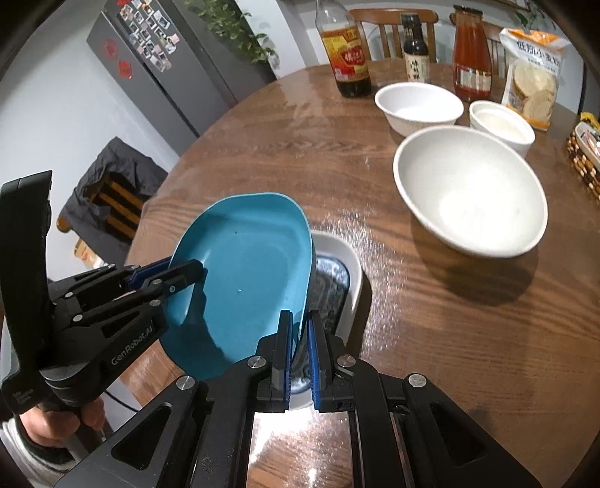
### I need to know which is nearer the camera, point 358,170 or point 394,290.
point 394,290

### State how much farther from the camera point 306,100 is than point 257,190. Answer in cm.
9.3 cm

### From this vantage point, how far off is point 442,196 (cm)?
18.3 cm

### How far from the camera would you say point 315,225 is (cm)?
22.7 cm

### Looking at this photo, what's the depth of point 247,135 (cm)?
37.2 cm

### What is the distance between point 358,170 and point 247,135, measured point to point (cm)?
24.0 cm

